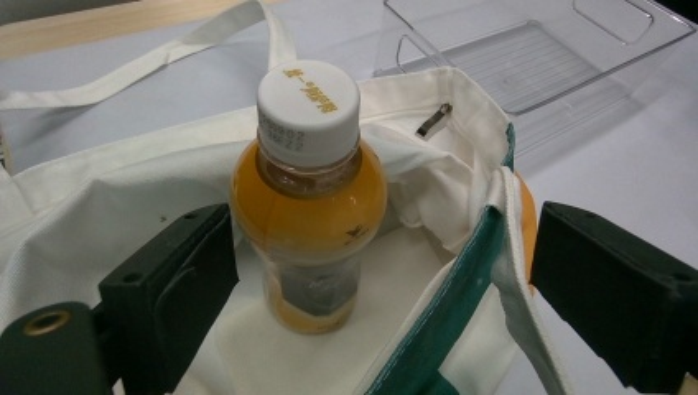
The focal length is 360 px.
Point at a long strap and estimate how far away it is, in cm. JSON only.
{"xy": [196, 38], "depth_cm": 35.8}
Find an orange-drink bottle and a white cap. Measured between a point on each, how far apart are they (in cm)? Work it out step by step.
Orange-drink bottle: at (308, 193), depth: about 11.4 cm
White cap: at (308, 91), depth: about 10.0 cm
Gap in the image plane: about 2.8 cm
Depth gap = 11.4 - 10.0 = 1.4 cm
Straight-line distance = sqrt(gap in the image plane^2 + depth gap^2) = sqrt(2.8^2 + 1.4^2) = 3.1 cm
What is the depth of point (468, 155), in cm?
22.4
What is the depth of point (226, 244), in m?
0.09
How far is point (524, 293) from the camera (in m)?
0.13
